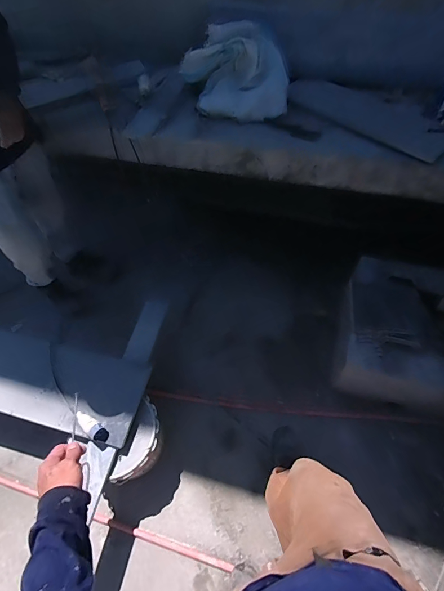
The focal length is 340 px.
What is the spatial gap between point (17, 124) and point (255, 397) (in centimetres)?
128.1

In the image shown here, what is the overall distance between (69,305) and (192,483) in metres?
0.937

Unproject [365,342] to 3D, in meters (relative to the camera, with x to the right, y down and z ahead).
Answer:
(0.492, 0.162, 1.167)

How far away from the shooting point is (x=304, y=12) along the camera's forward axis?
3.653 feet

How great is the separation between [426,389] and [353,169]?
2.588ft

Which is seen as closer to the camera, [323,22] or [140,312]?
[323,22]

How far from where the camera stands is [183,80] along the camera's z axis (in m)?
1.229

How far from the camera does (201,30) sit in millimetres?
1198

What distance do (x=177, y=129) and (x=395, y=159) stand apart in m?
0.720

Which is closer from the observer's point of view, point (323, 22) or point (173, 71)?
point (323, 22)

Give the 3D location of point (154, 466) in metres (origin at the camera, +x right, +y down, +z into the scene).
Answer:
(-0.252, 0.643, 1.273)

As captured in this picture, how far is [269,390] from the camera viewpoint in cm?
144.0

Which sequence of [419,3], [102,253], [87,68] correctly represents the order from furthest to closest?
[102,253] > [87,68] > [419,3]

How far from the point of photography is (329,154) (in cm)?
111.3

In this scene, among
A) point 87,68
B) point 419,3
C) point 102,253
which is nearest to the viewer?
point 419,3

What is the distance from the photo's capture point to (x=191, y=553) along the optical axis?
1154 mm

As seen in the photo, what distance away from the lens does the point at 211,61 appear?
1.157 meters

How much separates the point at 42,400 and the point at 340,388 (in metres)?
1.132

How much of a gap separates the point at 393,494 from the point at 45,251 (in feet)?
5.202

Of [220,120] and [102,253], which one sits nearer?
[220,120]

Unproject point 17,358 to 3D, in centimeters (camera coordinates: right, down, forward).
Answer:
(-79.5, 24.4, 131.9)

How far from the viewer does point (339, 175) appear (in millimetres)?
1144

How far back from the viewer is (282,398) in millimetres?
1416
